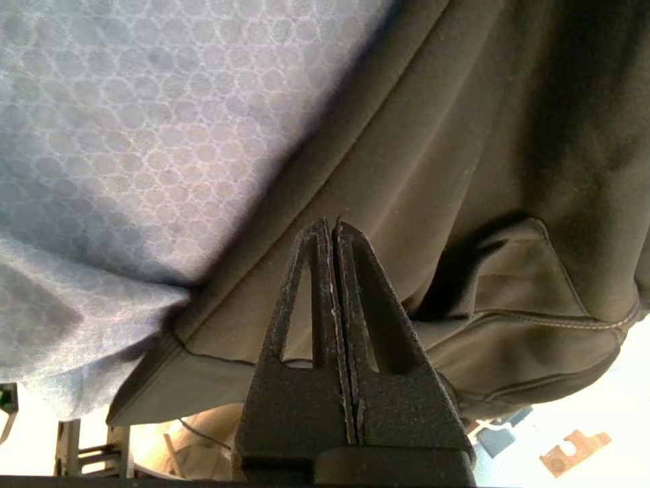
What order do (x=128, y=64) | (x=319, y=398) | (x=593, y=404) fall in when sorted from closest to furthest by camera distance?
(x=319, y=398) → (x=128, y=64) → (x=593, y=404)

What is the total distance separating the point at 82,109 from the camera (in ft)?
0.380

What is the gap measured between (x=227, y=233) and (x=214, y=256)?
0.46 inches

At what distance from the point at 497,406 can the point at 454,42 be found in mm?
388

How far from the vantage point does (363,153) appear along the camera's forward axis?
145mm

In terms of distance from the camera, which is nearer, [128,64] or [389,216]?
[128,64]

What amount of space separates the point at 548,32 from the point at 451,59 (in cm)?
5.0

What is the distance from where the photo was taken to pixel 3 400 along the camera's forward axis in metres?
0.662

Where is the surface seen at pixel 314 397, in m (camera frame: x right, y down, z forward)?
(-0.002, 0.027, 0.076)

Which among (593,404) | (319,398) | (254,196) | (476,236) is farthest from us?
(593,404)

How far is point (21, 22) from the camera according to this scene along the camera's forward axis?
0.100 meters

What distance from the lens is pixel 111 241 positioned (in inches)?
5.63

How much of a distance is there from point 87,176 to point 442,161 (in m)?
0.128

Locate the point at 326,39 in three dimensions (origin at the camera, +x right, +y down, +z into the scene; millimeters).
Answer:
(0, -62, 135)

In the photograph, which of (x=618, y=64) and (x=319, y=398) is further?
(x=618, y=64)

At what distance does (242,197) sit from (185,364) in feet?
0.246

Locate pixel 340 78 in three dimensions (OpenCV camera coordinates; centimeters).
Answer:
(0.5, -5.4, 14.6)

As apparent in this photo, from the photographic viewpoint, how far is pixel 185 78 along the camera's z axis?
12.3 centimetres

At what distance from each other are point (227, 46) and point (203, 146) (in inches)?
1.21

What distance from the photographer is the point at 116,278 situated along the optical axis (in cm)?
13.7

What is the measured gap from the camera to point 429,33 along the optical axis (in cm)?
13.3

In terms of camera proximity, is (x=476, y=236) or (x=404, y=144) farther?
(x=476, y=236)

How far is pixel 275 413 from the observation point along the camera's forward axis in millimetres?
73
